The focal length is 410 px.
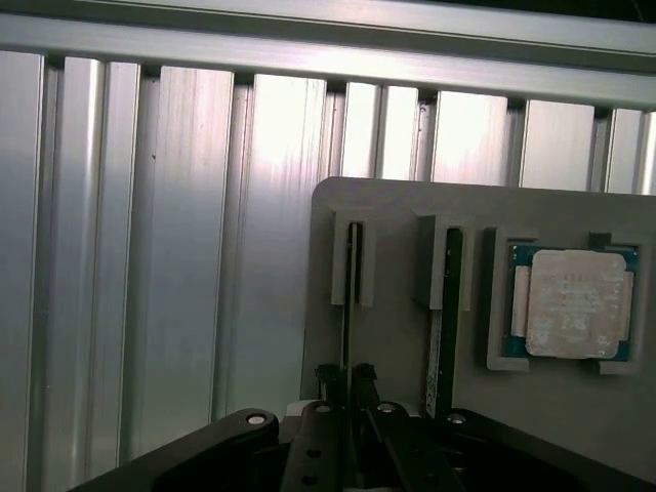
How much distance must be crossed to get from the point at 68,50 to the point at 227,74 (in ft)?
0.222

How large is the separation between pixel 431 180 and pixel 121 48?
0.145 m

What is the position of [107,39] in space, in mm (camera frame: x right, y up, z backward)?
(-94, 90, -170)

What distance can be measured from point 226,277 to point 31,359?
3.62 inches

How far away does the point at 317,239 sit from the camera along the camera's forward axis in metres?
0.171

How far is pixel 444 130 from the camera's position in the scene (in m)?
0.176

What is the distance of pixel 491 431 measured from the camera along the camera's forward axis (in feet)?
0.313

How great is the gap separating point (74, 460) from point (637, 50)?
307 millimetres

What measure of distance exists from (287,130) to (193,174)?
0.045 metres

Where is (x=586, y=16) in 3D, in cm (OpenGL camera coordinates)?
(11.5, 10.3, -17.6)

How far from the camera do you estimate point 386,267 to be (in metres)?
0.170

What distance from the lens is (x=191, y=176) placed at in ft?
0.570

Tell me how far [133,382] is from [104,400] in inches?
0.60

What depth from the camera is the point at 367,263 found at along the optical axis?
14.7 cm

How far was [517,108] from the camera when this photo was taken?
0.180 m

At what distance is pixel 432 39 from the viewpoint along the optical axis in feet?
0.573

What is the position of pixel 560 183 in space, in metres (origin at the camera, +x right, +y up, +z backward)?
(0.104, 0.030, -0.178)

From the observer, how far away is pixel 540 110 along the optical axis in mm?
177
